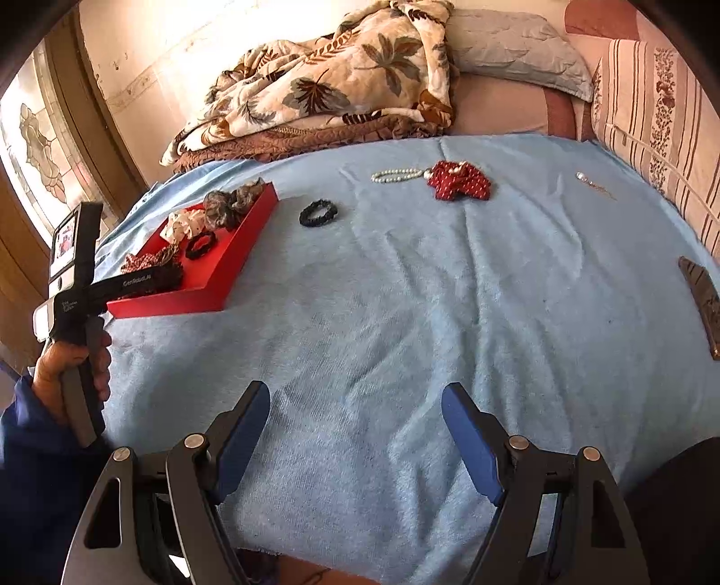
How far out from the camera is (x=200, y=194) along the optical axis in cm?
54.1

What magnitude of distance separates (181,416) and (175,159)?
97.4cm

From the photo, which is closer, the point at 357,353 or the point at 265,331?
the point at 357,353

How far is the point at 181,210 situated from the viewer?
401mm

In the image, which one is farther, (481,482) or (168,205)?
(168,205)

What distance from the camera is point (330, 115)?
0.494 metres

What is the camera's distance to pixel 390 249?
0.906 ft

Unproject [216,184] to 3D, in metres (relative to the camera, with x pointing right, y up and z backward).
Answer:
(-0.338, 0.307, -0.558)

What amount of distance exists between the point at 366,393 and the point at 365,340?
0.142ft

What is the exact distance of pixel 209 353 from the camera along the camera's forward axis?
0.229 m

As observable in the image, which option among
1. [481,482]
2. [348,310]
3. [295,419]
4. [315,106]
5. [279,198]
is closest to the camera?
[481,482]

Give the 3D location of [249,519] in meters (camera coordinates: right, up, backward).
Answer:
(-0.071, -0.139, -0.135)

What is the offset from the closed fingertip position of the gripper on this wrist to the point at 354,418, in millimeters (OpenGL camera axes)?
(-2, -33, -40)

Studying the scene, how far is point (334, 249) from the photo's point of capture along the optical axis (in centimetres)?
29.4

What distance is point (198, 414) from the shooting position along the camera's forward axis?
0.625ft

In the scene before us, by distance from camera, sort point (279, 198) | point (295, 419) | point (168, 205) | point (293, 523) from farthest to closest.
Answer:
point (168, 205) → point (279, 198) → point (295, 419) → point (293, 523)

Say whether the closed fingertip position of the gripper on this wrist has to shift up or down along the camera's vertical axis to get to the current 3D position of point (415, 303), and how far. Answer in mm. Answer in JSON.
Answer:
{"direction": "up", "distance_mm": 43}

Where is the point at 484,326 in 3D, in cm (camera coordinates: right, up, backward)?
(9.7, -1.2, -19.3)

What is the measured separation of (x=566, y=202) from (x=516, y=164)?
12.9cm

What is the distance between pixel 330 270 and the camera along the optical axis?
0.892 feet

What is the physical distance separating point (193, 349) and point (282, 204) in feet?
0.864

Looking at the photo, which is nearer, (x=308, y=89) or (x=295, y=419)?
(x=295, y=419)

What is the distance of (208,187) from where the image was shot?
553 mm

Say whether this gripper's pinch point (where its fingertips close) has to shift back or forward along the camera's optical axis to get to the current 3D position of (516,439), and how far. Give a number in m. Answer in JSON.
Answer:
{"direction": "back", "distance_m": 0.060}

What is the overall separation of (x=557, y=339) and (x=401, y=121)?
543 mm

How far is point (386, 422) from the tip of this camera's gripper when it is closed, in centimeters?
5.2

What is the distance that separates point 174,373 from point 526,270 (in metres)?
0.348
